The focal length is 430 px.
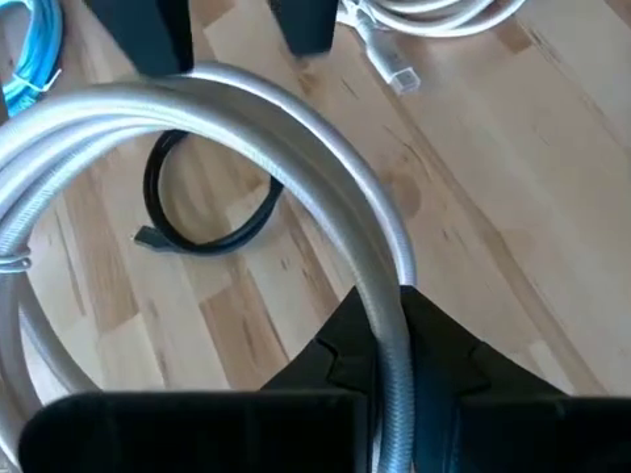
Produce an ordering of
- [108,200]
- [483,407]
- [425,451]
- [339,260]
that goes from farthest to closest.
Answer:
[108,200] > [339,260] > [425,451] > [483,407]

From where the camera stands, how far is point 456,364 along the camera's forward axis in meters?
0.065

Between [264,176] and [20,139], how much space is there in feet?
0.650

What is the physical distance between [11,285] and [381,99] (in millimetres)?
221

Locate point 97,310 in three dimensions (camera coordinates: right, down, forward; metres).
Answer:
(-0.159, 0.055, 0.323)

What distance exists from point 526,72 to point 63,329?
36.5cm

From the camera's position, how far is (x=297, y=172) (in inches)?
3.25

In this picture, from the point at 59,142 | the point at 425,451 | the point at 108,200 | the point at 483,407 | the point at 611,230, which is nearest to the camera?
the point at 483,407

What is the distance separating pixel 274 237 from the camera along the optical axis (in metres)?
0.282

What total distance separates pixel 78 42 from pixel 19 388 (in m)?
0.370

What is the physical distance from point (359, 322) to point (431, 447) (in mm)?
26

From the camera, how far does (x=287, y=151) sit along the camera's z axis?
8.3 centimetres

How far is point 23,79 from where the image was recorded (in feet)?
1.260

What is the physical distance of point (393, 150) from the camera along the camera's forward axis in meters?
0.263

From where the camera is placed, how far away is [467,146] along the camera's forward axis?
246 mm

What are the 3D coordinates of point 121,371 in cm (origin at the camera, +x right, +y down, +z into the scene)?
(-13.4, 9.4, 30.3)

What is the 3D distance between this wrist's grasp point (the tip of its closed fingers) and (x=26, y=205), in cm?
9.5

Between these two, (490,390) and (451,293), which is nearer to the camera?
(490,390)

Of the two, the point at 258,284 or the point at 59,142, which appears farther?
the point at 258,284

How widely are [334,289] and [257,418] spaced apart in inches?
8.86

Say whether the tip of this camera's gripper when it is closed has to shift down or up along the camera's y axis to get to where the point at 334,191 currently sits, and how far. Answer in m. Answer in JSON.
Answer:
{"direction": "up", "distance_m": 0.029}

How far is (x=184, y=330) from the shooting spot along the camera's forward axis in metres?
0.292

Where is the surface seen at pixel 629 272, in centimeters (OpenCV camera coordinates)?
(15.8, 1.8, 20.2)

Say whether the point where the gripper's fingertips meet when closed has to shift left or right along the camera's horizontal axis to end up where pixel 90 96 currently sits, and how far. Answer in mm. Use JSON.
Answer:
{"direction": "left", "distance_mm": 64}

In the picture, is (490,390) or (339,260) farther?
(339,260)

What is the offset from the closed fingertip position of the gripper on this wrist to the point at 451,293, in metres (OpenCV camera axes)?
(0.058, 0.012, 0.124)

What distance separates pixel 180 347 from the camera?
290 mm
